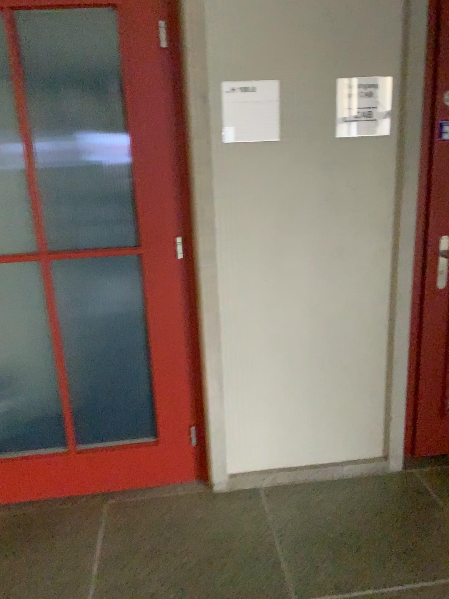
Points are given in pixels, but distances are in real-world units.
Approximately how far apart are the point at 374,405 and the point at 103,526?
1.27 meters

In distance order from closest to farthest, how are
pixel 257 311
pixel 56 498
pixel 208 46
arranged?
pixel 208 46, pixel 257 311, pixel 56 498

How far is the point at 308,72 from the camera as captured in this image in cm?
183

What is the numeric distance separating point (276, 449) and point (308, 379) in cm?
36

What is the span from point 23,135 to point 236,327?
1.10 m

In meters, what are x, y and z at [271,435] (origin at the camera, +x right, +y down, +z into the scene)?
(0.21, 0.63, 2.22)

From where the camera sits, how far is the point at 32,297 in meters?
2.82

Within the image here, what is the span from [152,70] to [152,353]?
3.64ft

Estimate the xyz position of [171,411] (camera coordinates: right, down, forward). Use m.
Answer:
(-0.23, 0.52, 2.19)

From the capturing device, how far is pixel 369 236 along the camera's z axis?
203 cm

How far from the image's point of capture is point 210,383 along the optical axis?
82.5 inches

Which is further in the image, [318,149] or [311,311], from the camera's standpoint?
[311,311]

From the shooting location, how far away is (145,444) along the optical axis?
222 centimetres

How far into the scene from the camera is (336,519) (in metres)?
2.02

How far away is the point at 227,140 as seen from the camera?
1.87 meters

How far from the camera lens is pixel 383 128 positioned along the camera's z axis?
1921mm

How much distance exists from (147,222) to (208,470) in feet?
3.72

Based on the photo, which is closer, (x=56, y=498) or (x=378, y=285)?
(x=378, y=285)

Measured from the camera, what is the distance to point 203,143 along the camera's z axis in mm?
1834

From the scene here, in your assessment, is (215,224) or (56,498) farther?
(56,498)

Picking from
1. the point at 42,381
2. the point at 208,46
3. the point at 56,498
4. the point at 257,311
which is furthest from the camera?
the point at 42,381

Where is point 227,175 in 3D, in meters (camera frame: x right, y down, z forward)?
(0.01, -0.45, 1.90)

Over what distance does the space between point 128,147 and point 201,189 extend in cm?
32
